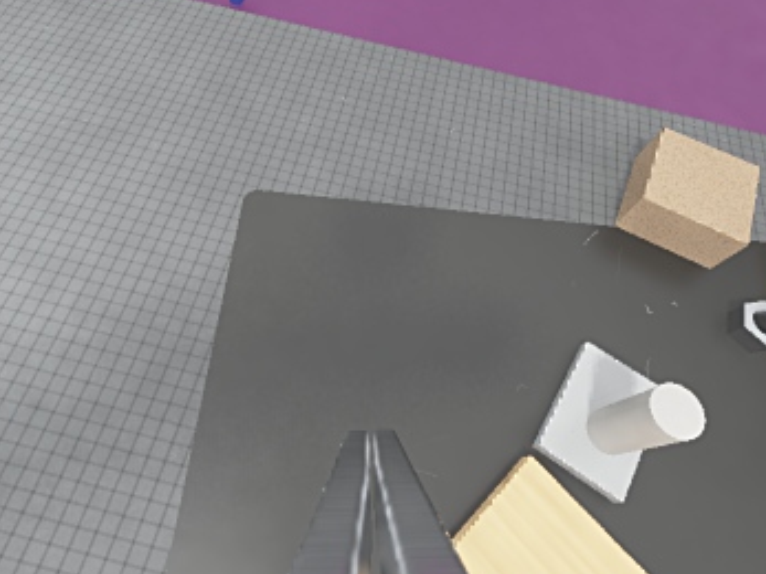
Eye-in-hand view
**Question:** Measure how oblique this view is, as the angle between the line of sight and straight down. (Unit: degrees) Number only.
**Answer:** 26

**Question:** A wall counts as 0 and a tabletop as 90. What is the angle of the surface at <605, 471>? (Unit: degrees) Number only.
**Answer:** 89

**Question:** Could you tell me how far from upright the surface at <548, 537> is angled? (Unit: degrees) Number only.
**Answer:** 90

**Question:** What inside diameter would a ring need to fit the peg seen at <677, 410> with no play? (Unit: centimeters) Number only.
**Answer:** 2.3

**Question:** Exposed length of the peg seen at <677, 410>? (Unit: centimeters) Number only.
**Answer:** 5.4

